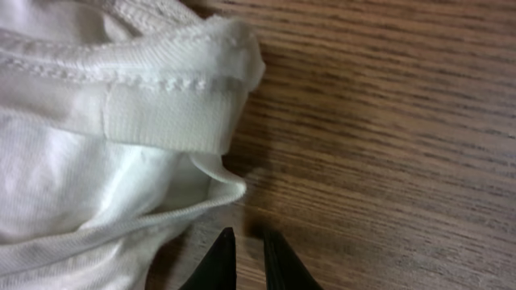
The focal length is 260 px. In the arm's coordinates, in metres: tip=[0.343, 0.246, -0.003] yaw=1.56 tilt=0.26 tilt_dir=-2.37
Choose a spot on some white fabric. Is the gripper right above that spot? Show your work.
White fabric: at (102, 190)
Spot straight below the gripper: (258, 229)
Error right in the picture ≈ -0.046 m
Error up in the picture ≈ 0.023 m
Picture right, in the arm's axes = (cos(yaw), sin(yaw)) = (cos(1.56), sin(1.56)) = (0.011, 1.000)
Picture up, in the arm's axes = (-sin(yaw), cos(yaw)) = (-1.000, 0.011)
Move = error right × picture right + error up × picture up = -0.046 × (0.011, 1.000) + 0.023 × (-1.000, 0.011) = (-0.024, -0.046) m
New position = tip + move = (0.343, 0.246) + (-0.024, -0.046) = (0.319, 0.200) m
Length of the move = √((-0.024)² + (-0.046)²) = 0.052 m
Lined up (within 0.02 m)? 0.052 ≥ 0.02, so no
